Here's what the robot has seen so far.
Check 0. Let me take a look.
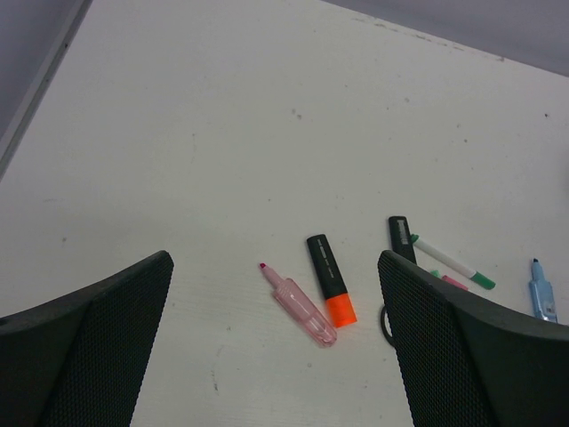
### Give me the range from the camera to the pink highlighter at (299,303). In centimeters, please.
36.7 cm

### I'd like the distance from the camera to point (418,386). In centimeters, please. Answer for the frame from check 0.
10.7 cm

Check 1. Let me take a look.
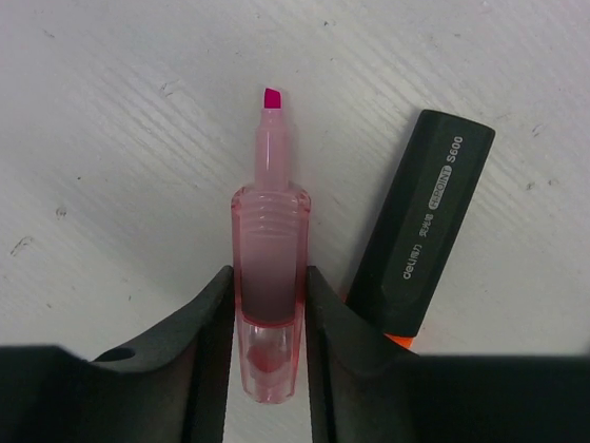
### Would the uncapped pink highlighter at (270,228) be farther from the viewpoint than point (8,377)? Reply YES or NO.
YES

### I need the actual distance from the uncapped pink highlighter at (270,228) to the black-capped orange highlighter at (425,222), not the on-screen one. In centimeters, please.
4.9 cm

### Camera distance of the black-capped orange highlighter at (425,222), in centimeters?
13.0 cm

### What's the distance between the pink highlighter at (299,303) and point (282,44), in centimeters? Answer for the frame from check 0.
37.7 cm

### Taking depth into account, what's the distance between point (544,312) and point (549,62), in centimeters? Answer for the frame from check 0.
48.6 cm

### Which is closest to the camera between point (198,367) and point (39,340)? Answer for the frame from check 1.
point (198,367)

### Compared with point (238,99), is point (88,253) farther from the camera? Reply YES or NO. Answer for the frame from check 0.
NO

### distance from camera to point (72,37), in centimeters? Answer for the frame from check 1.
13.2 cm

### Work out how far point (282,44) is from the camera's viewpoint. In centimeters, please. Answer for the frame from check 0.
51.1 cm

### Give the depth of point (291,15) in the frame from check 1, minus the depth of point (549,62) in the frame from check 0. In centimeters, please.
-51.2 cm

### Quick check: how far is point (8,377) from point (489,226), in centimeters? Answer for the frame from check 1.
14.3 cm

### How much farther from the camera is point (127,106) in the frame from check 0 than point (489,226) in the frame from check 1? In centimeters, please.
27.7 cm

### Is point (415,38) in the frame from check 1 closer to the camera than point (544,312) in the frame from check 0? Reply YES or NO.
YES

